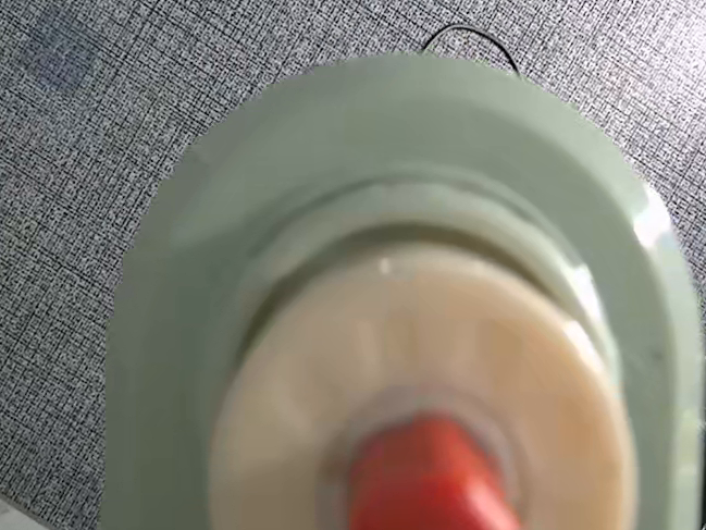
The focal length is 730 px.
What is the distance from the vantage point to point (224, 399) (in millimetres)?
63

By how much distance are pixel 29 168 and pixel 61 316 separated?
13.9cm

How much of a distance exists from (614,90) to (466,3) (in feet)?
0.55

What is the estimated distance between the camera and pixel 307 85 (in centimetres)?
7.4

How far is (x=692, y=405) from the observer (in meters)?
0.07

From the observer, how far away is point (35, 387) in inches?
29.18

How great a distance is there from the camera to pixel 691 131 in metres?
0.71

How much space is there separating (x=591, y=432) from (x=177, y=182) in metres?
0.04

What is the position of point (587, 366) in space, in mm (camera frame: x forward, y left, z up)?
(61, -20, -8)

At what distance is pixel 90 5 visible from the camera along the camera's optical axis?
696mm

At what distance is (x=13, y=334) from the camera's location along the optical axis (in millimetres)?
734

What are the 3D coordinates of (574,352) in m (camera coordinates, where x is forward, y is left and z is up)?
(0.061, -0.018, -0.006)

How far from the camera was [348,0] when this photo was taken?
0.69 metres

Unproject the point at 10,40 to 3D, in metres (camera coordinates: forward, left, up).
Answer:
(0.699, 0.331, 0.206)

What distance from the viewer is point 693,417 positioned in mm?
72
